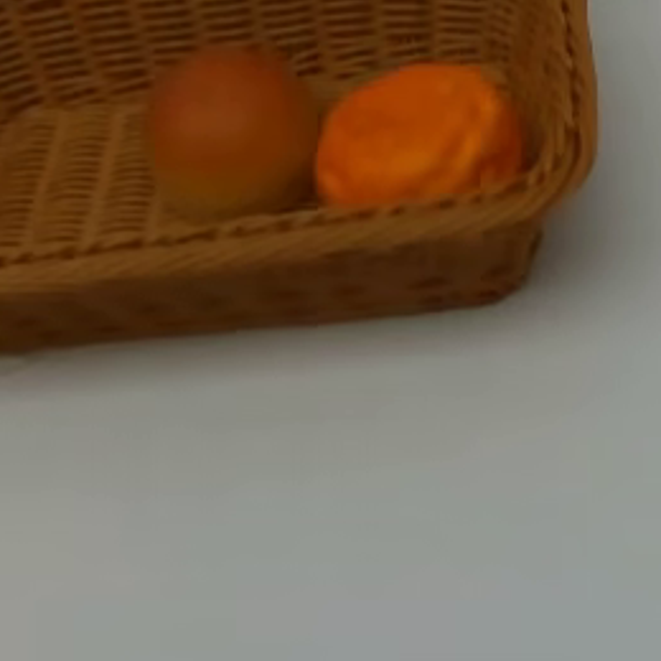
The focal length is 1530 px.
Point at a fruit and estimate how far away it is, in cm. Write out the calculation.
Location: (430, 130)
Opposite edges: (320, 141), (518, 124)
Span in pixels = sqrt((518 - 320)**2 + (141 - 124)**2) = 199 px
Physical span ~ 6.9 cm
Distance = focal length * physical span / span in pixels = 1530 * 6.9 / 199 = 53.1 cm
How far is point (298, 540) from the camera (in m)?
0.485
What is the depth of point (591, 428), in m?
0.498
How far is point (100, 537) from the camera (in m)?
0.498
